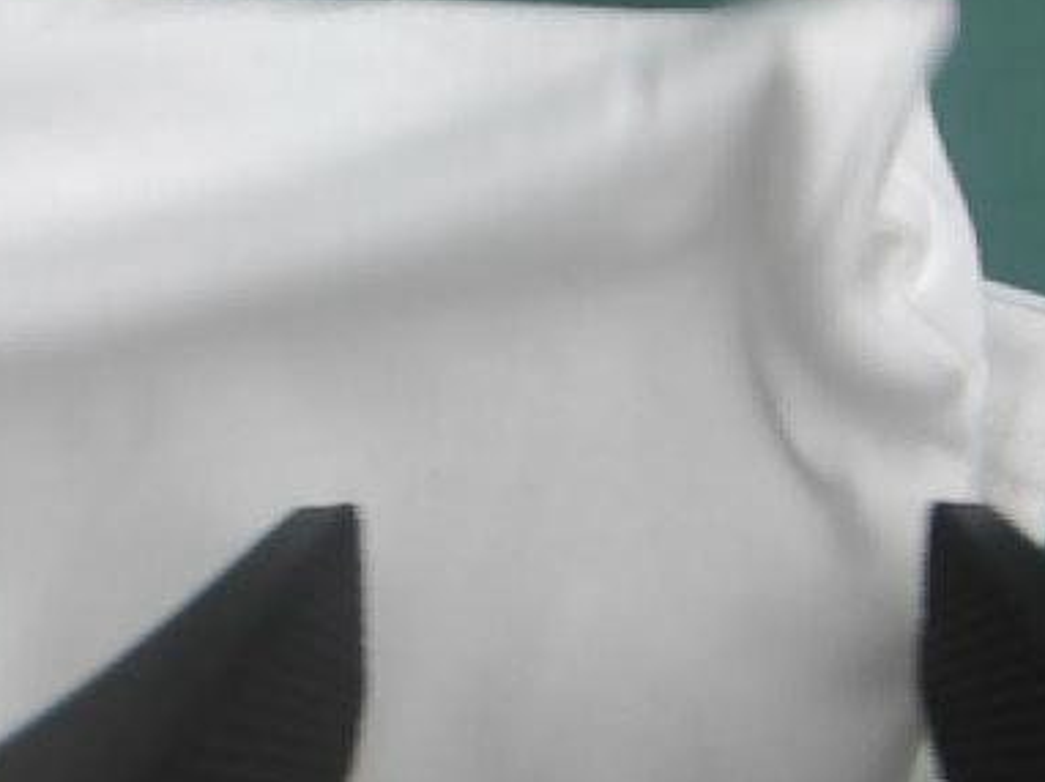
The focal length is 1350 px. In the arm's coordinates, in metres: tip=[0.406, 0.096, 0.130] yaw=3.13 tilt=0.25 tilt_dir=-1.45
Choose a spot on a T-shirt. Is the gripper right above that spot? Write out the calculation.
T-shirt: pixel (296, 282)
Where the gripper would land: (640, 460)
Error right in the picture ≈ -0.042 m
Error up in the picture ≈ 0.023 m
Picture right, in the arm's axes = (cos(yaw), sin(yaw)) = (cos(3.13), sin(3.13)) = (-1.000, 0.012)
Picture up, in the arm's axes = (-sin(yaw), cos(yaw)) = (-0.012, -1.000)
Move = error right × picture right + error up × picture up = -0.042 × (-1.000, 0.012) + 0.023 × (-0.012, -1.000) = (0.042, -0.024) m
Target = tip + move = (0.406, 0.096) + (0.042, -0.024) = (0.448, 0.072) m
Distance to move = √(0.042² + (-0.024)²) = 0.048 m
Lined up (within 0.02 m)? 0.048 ≥ 0.02, so no
